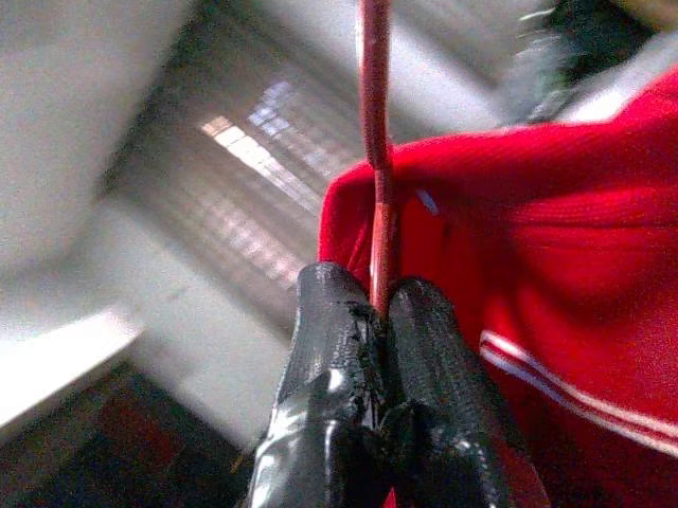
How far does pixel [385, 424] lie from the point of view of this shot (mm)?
The depth is 66 millimetres.
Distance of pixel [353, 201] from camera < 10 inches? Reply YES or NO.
YES
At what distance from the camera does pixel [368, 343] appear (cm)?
6.9 centimetres.
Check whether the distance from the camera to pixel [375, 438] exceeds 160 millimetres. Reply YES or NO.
NO
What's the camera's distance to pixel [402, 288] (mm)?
That's 84 millimetres.
